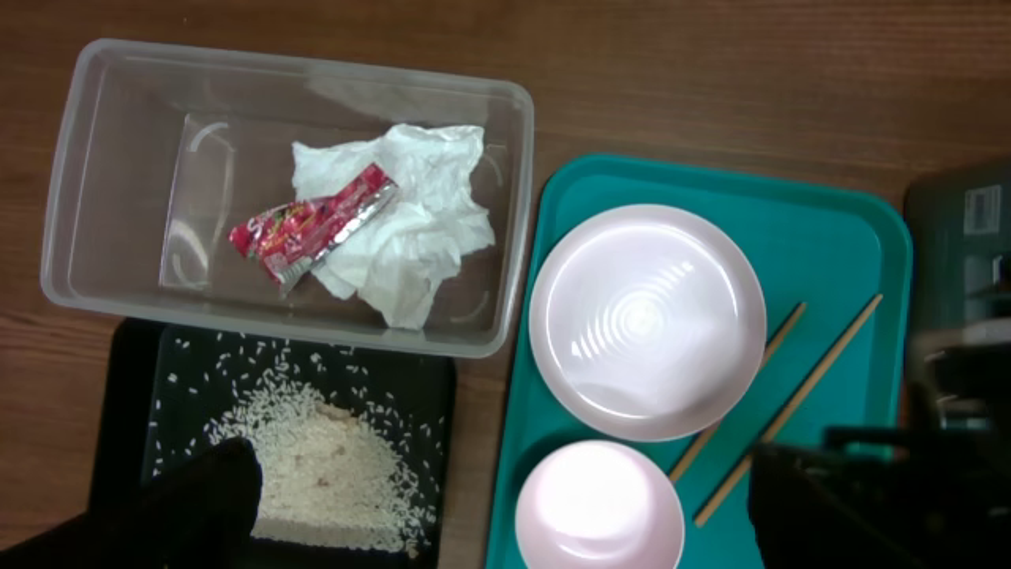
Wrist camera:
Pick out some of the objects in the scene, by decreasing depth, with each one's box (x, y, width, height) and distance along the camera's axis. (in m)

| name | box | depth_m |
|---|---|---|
| black tray | [90, 319, 365, 250] | 0.430 |
| teal tray | [487, 156, 424, 413] | 0.426 |
| clear plastic container | [41, 40, 493, 317] | 0.425 |
| white plate | [529, 205, 237, 236] | 0.422 |
| white rice pile | [207, 379, 226, 177] | 0.420 |
| crumpled white tissue | [292, 125, 202, 204] | 0.412 |
| wooden chopstick | [695, 294, 186, 234] | 0.412 |
| red snack wrapper | [229, 164, 169, 132] | 0.405 |
| pink bowl | [515, 441, 171, 128] | 0.404 |

